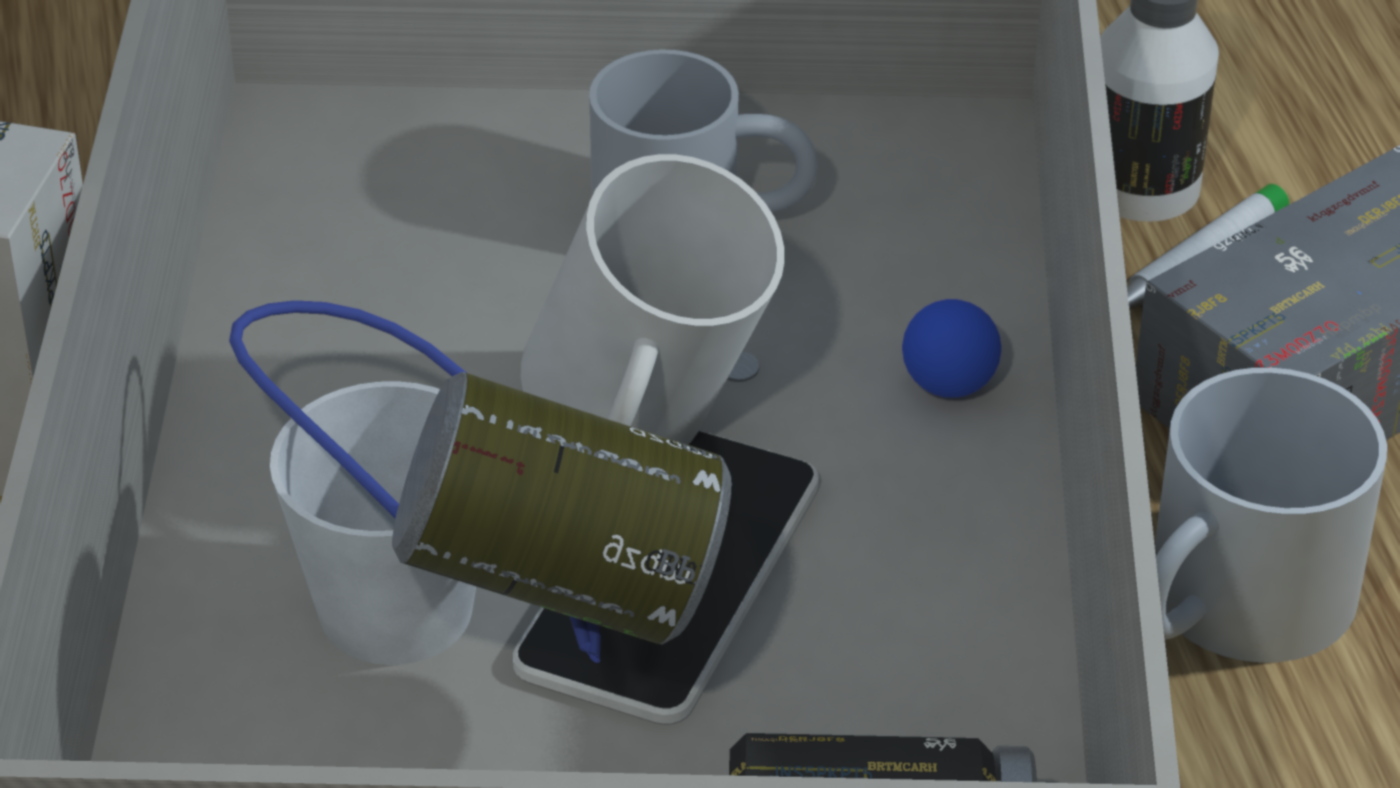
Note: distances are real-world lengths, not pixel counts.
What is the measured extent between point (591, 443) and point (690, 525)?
1.84 inches

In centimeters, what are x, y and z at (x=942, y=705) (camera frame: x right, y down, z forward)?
(9.6, 12.3, 132.9)

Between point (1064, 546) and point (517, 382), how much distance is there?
25.2cm

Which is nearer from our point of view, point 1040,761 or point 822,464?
point 1040,761

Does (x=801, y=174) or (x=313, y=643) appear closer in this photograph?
(x=313, y=643)

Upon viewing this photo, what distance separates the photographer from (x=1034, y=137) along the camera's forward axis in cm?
160.1

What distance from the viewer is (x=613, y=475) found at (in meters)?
1.222

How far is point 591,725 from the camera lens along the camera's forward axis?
51.97 inches

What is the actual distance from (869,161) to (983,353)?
180 millimetres

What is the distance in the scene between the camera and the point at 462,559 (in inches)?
48.07

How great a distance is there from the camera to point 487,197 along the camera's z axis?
1.565 metres

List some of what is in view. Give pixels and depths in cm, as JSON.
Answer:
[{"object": "mug", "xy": [675, 266], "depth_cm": 142.2}]

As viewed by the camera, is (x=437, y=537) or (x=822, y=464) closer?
(x=437, y=537)

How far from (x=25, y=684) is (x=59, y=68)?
0.534 metres

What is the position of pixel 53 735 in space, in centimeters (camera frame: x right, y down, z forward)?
(-23.7, 12.5, 123.3)

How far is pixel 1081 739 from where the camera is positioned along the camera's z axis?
4.317 feet

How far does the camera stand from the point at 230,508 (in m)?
1.410

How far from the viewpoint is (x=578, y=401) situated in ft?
4.538
